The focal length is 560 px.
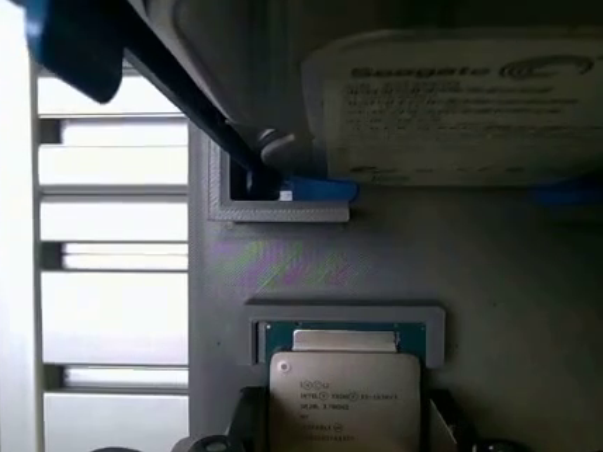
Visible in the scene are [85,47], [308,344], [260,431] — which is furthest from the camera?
[308,344]

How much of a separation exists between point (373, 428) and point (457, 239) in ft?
0.19

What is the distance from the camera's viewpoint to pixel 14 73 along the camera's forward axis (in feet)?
0.57

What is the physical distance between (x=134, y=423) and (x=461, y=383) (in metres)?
0.10

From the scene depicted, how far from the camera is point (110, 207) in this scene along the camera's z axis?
17.4cm

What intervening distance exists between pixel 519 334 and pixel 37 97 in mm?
165

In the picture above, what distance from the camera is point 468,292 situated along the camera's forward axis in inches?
6.37

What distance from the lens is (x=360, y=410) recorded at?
5.81 inches

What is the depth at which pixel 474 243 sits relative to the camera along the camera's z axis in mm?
162

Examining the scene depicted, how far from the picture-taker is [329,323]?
0.505ft

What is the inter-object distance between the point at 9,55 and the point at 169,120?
0.182ft

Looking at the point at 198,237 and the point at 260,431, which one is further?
the point at 198,237

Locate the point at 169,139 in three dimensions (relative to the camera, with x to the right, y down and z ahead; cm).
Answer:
(-4.1, -2.7, 17.3)

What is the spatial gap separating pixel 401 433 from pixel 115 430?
0.298 ft

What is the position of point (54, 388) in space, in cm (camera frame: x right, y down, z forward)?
(-8.0, 5.3, 17.7)

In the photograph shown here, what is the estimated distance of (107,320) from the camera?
0.17 m

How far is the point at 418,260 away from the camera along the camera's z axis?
0.533 ft

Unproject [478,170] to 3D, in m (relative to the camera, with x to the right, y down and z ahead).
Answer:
(0.039, -0.012, 0.122)

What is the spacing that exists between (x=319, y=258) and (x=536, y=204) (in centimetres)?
6.5

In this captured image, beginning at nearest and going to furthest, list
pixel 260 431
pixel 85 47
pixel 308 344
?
pixel 85 47 → pixel 260 431 → pixel 308 344

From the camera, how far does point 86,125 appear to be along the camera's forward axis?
6.88 inches

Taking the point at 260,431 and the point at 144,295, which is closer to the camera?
the point at 260,431

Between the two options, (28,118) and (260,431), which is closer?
(260,431)
